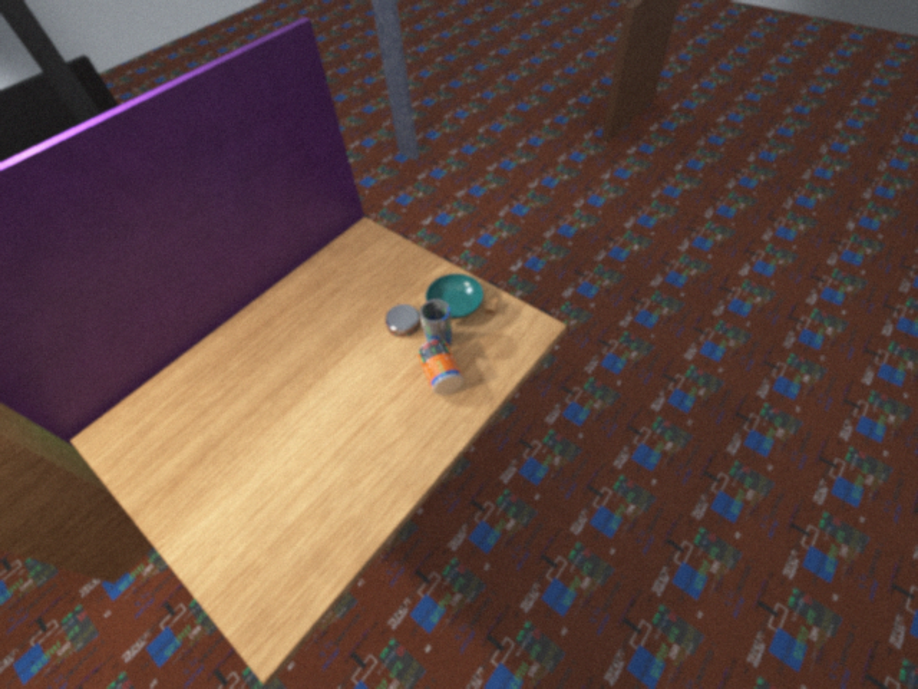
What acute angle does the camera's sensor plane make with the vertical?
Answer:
Approx. 54 deg
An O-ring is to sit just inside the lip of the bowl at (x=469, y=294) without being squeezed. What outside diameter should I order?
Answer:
Approx. 14.1 cm
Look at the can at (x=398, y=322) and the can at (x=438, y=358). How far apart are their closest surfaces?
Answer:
Approx. 8.4 cm
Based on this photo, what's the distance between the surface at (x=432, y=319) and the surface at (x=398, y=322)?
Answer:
Approx. 9.1 cm
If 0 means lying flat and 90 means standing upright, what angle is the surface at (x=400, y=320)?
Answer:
Approx. 2 deg
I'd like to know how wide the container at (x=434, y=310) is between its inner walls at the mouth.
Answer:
Approx. 5.9 cm
